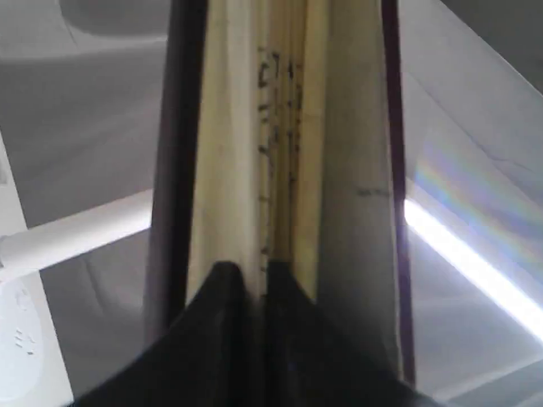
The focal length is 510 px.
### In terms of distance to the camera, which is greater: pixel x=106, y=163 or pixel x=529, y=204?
pixel x=106, y=163

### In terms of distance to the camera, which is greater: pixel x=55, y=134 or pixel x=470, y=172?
pixel x=55, y=134

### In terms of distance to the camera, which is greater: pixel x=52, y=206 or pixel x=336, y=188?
pixel x=52, y=206

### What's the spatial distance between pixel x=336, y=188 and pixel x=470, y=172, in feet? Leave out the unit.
4.2

